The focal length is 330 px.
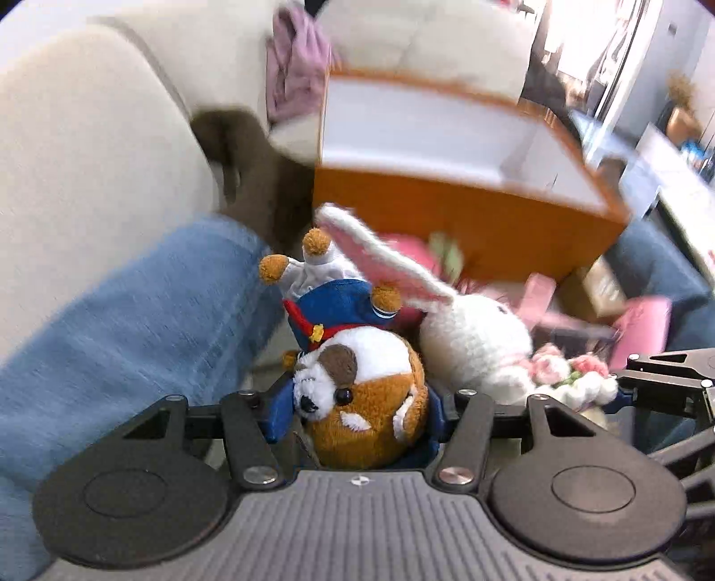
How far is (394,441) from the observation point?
0.103 metres

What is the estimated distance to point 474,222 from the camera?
0.793ft

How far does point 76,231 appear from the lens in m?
0.223

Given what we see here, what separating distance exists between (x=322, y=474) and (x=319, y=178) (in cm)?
19.3

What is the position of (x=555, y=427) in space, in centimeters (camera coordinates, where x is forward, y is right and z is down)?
(7.8, 5.7, 3.7)

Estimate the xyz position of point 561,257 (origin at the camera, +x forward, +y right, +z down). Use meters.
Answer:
(0.272, 0.193, -0.038)

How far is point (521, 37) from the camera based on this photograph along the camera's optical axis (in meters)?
0.474

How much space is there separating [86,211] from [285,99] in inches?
14.98

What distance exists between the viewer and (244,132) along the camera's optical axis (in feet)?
1.196

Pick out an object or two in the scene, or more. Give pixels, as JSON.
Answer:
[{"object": "beige sofa", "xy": [79, 147]}]

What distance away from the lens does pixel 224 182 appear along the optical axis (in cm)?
37.2

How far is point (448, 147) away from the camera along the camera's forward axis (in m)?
0.374

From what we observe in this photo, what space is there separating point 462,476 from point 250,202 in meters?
0.306

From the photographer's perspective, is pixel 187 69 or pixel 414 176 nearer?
pixel 414 176

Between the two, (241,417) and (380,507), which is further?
(241,417)

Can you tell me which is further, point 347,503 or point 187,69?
point 187,69

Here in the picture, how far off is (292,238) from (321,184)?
9.6 centimetres

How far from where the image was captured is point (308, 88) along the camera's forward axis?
46.3cm
